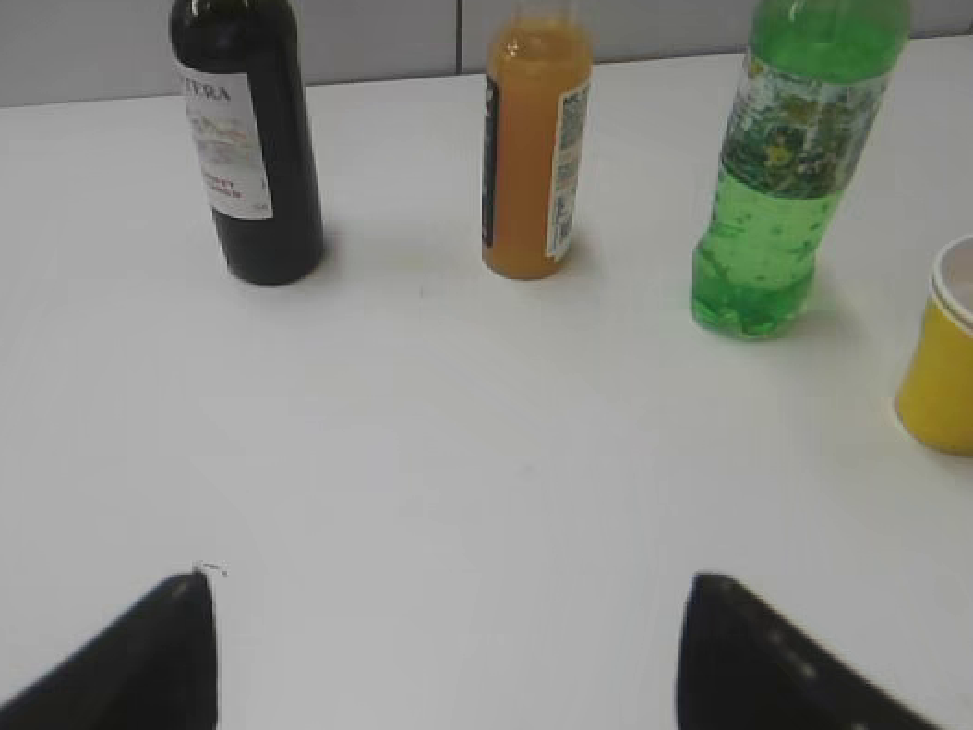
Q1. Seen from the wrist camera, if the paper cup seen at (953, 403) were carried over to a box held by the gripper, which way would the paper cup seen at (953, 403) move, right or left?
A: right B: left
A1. B

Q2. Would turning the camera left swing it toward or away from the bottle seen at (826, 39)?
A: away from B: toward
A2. A

